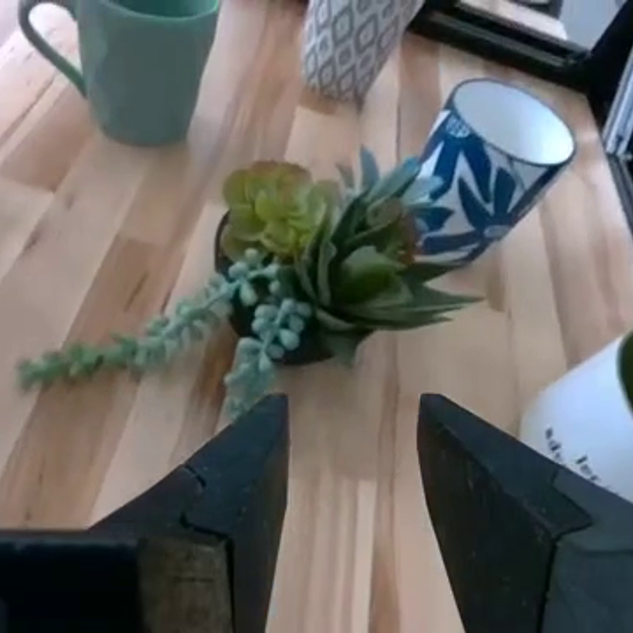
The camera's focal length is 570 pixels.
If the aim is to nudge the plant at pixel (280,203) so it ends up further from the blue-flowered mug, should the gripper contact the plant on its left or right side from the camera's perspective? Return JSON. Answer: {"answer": "right"}
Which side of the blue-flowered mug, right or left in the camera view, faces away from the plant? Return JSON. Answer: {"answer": "right"}
